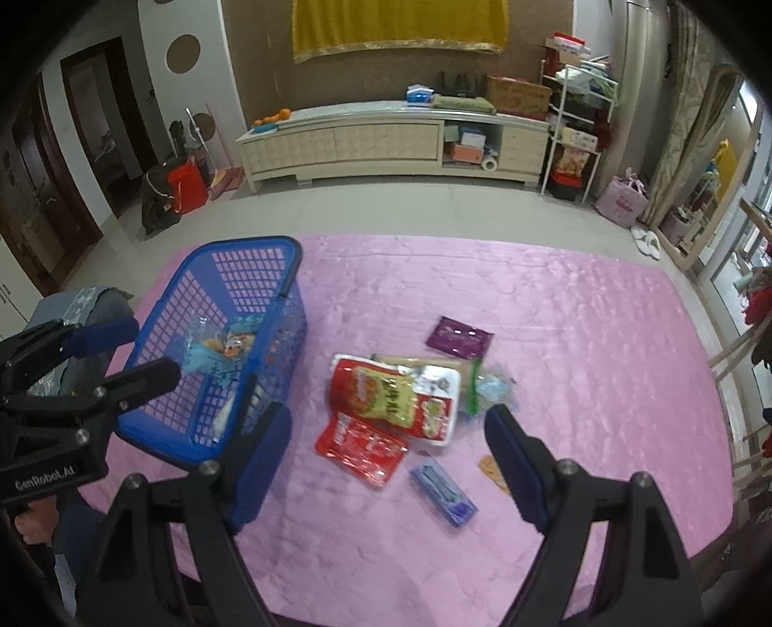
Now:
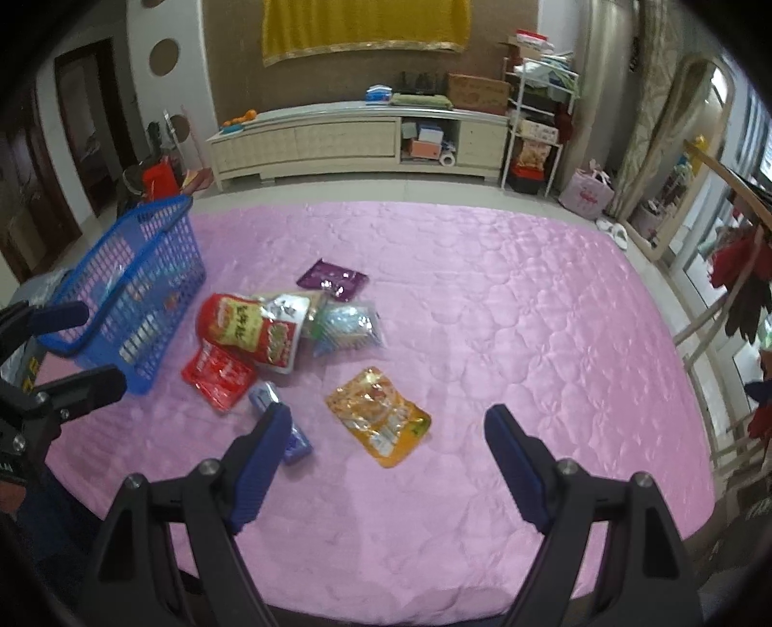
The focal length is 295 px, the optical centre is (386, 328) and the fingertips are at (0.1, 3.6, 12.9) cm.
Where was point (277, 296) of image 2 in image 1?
[422, 366]
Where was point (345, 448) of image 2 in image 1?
[504, 506]
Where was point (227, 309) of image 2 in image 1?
[368, 381]
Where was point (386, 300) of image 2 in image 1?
[511, 361]
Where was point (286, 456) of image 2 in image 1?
[456, 521]
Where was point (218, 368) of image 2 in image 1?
[363, 441]
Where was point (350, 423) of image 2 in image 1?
[500, 482]
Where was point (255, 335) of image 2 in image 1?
[411, 412]
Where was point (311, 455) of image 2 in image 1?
[477, 516]
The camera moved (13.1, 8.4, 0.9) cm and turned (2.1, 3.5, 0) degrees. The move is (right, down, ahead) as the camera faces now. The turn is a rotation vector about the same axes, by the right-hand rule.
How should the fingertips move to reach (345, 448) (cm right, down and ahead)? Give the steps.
Same point in image 1: (504, 506)
Lens distortion: too large to triangulate
Depth by eye ≈ 22.8 cm
Right of the camera ≈ -3.4 cm
Down from the camera ≈ 9.9 cm
Offset = (right, down, depth) − fingertips = (-3.4, 9.9, 22.8) − (0.1, 3.6, 12.9) = (-3.5, 6.3, 9.9) cm
Between the fingers? no
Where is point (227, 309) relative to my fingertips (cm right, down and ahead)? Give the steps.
Same point in image 1: (368, 381)
Lens distortion: too large to triangulate
Depth by eye ≈ 27.6 cm
Right of the camera ≈ -16.6 cm
Down from the camera ≈ -2.0 cm
Offset = (right, down, depth) − fingertips = (-16.6, -2.0, 27.6) − (0.1, 3.6, 12.9) = (-16.7, -5.6, 14.7) cm
Between the fingers? no
